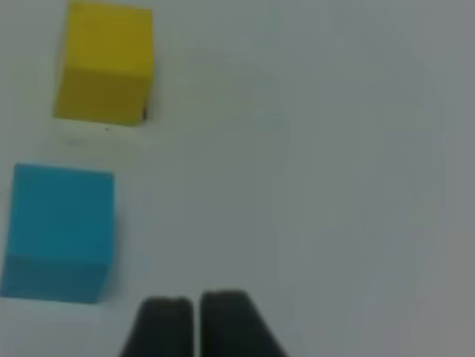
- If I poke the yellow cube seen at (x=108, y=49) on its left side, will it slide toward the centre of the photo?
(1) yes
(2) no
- (1)
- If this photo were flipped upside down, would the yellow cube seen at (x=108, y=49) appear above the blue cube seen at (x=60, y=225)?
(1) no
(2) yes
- (1)
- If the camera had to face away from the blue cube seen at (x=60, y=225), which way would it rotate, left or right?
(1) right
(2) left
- (1)
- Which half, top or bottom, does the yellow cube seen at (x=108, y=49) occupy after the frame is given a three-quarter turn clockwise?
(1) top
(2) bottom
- (2)
